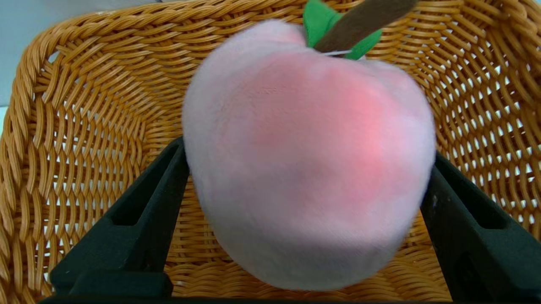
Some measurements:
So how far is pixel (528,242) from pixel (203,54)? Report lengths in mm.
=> 198mm
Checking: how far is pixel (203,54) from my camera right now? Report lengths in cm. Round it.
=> 20cm
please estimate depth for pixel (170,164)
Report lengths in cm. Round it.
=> 9cm
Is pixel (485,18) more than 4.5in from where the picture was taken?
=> Yes
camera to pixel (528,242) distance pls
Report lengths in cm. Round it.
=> 7cm
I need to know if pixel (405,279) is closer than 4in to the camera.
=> No
